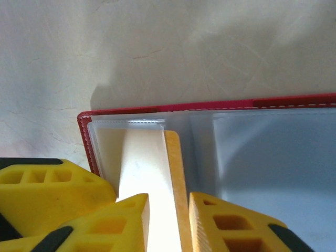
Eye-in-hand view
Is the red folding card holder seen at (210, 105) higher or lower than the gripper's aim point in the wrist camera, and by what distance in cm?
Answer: 4.0 centimeters up.
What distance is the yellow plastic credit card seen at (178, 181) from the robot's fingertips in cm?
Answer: 1.1 centimeters.
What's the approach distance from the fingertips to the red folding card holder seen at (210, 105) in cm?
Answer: 1.9 centimeters.
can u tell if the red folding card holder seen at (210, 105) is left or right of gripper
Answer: Right.
